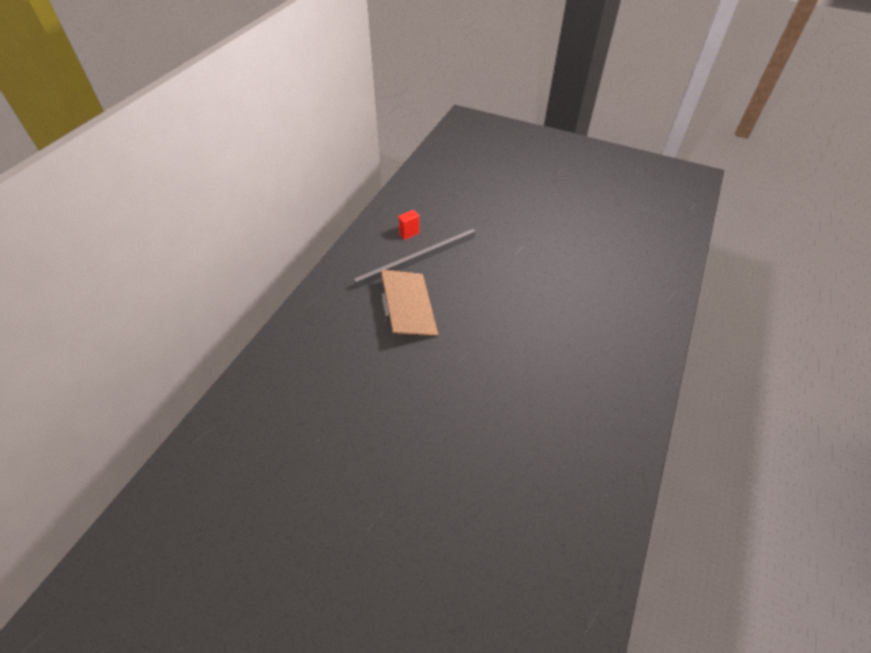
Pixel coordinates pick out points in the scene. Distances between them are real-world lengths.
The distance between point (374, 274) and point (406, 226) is 0.144 meters.
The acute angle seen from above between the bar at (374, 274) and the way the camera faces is 57°.
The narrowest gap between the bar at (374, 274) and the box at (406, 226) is 0.069 meters.
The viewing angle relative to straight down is 39°.
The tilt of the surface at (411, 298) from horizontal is 19°.
